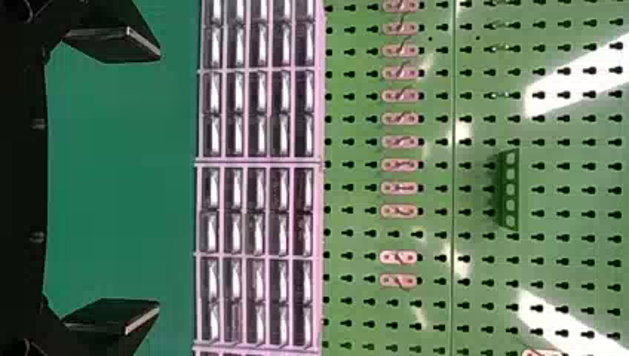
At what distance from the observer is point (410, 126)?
2.278 ft

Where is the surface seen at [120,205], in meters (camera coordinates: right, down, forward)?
(-0.240, 0.030, 0.391)

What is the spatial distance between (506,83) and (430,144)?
0.204 metres

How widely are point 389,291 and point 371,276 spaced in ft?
0.163

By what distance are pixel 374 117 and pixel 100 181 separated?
54.2 cm

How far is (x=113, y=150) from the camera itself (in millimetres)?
376

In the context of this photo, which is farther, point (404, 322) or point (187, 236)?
point (404, 322)

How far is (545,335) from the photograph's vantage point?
2.173ft

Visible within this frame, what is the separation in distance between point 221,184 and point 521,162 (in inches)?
22.11

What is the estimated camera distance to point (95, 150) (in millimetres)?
349

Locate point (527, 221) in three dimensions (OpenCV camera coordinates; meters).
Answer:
(0.445, 0.086, 0.669)

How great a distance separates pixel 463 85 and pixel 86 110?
2.205ft

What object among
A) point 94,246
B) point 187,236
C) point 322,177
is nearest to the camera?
point 94,246

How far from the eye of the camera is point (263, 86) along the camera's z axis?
56.5cm

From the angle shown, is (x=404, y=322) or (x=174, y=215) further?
(x=404, y=322)

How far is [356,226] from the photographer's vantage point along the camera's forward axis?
703 mm

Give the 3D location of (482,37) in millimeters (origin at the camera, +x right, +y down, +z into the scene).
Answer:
(358, -308, 681)

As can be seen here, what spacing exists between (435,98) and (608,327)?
0.589 metres

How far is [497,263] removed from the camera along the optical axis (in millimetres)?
674

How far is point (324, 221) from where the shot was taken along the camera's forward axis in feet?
2.325

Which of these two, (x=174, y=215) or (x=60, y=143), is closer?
(x=60, y=143)

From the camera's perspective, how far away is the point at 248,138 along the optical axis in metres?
0.573

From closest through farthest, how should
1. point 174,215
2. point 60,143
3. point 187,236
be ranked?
point 60,143
point 174,215
point 187,236
